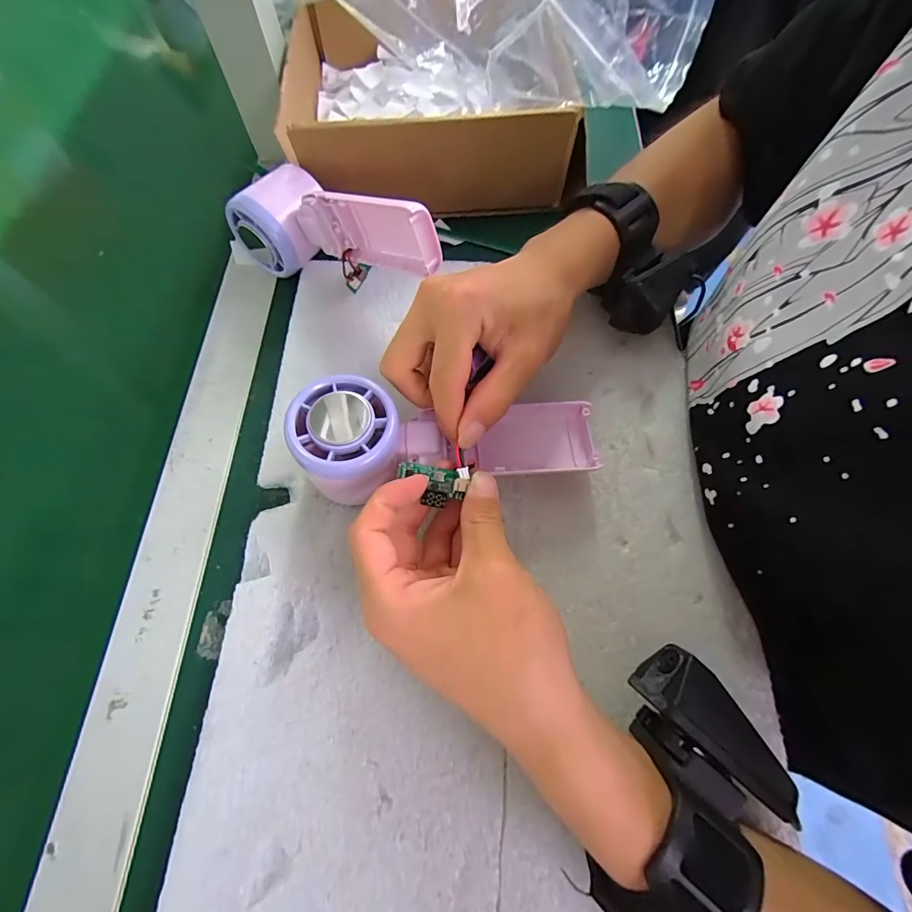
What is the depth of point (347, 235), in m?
0.255
